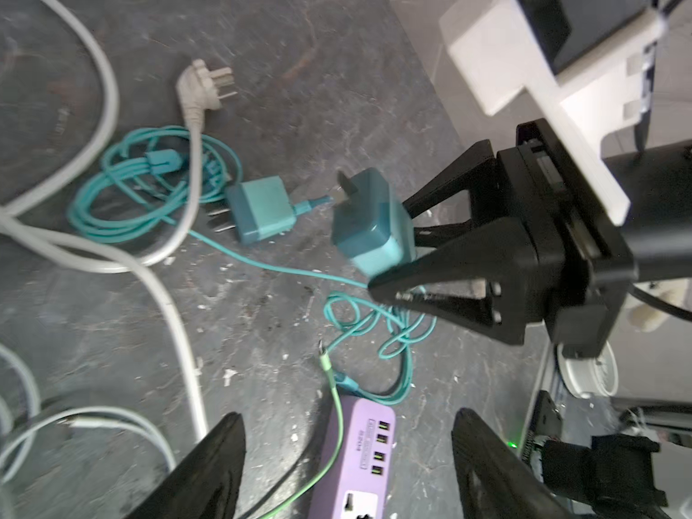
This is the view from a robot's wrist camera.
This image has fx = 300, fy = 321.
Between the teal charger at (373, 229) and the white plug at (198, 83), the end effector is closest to the teal charger.
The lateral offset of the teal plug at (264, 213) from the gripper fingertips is 6 cm left.
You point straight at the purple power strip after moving 0 cm left and 17 cm down.
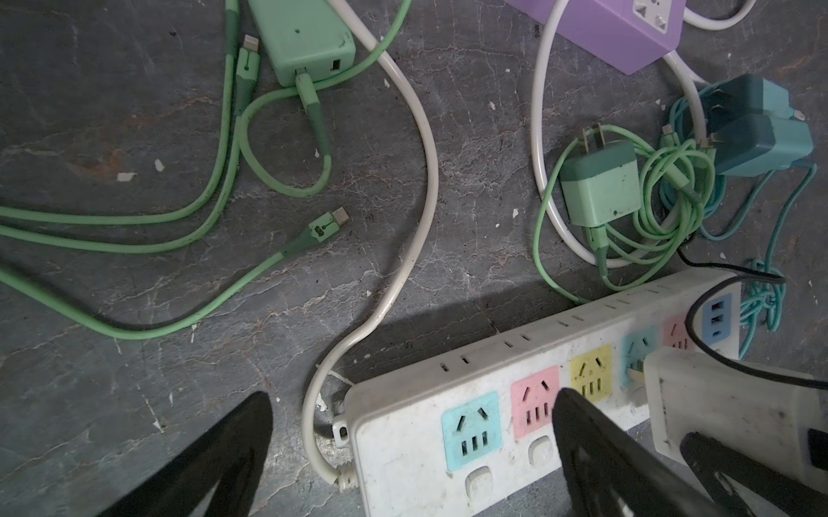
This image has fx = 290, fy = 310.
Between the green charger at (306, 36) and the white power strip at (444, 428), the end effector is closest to the white power strip.
